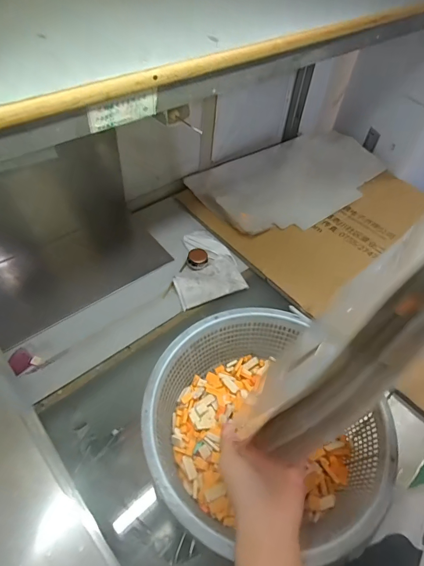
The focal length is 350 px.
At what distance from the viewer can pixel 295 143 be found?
2.878ft

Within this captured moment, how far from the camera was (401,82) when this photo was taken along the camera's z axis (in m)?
0.723

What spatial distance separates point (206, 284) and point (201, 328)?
15.7 centimetres

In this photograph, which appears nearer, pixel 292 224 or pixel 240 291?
pixel 240 291

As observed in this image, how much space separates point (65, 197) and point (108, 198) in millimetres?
83

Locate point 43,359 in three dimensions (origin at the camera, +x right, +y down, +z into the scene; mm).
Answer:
(-243, 110, 502)

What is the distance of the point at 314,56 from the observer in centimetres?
39.6

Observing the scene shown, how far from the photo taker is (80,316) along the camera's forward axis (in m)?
0.540

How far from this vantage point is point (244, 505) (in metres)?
0.292

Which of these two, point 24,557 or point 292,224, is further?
point 292,224

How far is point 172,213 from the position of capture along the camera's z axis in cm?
70.6

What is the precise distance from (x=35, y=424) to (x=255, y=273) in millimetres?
419

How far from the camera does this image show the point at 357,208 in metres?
0.748

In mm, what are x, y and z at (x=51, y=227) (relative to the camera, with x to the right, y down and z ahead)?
(-324, -111, 701)

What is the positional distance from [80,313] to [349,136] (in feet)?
2.516

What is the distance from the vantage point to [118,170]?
0.654 meters

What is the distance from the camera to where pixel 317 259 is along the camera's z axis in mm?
664

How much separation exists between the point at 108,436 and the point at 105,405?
42 mm

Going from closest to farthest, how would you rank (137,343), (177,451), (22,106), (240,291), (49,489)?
(22,106), (49,489), (177,451), (137,343), (240,291)

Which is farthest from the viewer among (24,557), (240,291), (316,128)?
(316,128)

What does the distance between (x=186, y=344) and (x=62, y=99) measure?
29.4 centimetres

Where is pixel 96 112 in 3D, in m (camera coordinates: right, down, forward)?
(-0.086, -0.127, 0.261)

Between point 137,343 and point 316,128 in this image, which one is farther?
point 316,128
